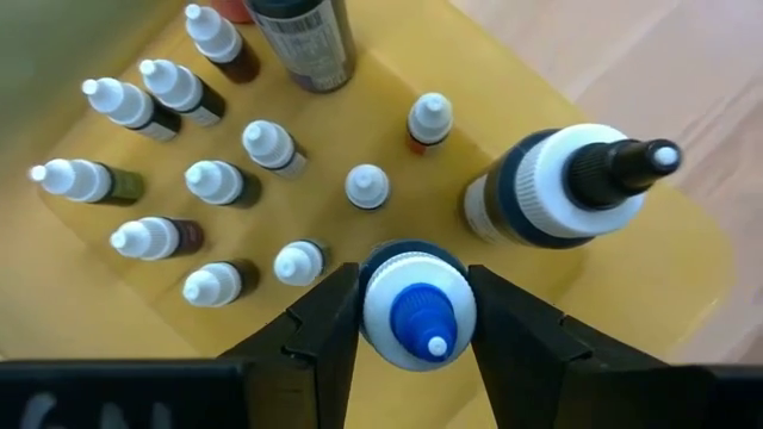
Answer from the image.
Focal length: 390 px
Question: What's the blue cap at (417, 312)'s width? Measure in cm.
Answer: 1.4

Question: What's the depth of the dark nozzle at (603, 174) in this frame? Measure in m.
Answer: 0.080

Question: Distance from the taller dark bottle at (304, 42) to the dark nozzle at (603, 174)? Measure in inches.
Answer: 4.3

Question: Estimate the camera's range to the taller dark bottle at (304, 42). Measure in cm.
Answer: 13.9

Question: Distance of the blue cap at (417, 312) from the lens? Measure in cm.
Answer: 7.9

